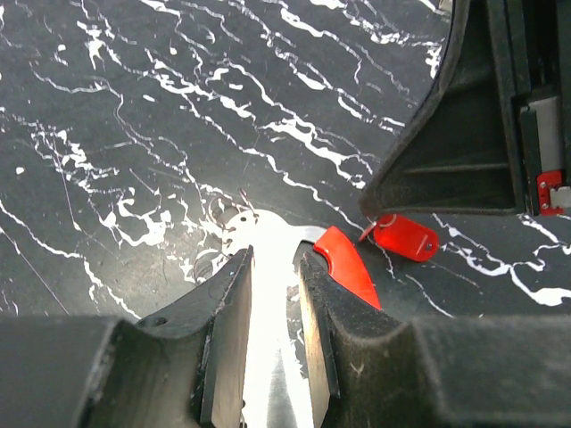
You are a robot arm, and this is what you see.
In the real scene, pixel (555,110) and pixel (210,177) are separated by 18.7 centimetres, point to point.
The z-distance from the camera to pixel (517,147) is 13.8 centimetres.
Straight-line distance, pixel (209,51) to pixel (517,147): 25.6 centimetres.
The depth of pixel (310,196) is 24.1 centimetres.
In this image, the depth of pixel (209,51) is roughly 30.4 centimetres.
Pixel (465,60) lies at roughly 13.3 centimetres from the camera.
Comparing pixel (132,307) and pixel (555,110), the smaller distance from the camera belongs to pixel (555,110).
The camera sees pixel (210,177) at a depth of 24.0 centimetres.
